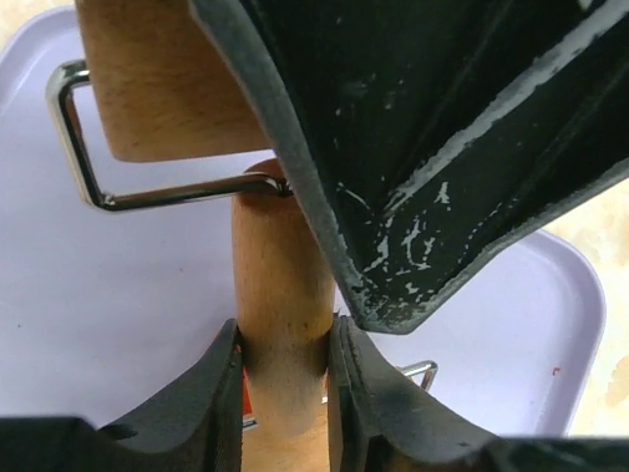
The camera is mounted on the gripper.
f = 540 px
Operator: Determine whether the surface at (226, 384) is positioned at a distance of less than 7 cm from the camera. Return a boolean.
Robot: False
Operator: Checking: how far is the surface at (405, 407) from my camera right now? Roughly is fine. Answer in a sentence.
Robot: I'd say 9 cm.
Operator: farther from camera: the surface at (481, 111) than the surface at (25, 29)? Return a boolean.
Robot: False
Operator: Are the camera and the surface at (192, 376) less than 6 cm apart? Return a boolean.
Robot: False
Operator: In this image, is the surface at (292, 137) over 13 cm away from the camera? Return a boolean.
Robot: False
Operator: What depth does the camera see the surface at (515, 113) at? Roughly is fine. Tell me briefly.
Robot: Around 7 cm.
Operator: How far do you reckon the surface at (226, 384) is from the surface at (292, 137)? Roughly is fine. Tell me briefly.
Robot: Around 6 cm.
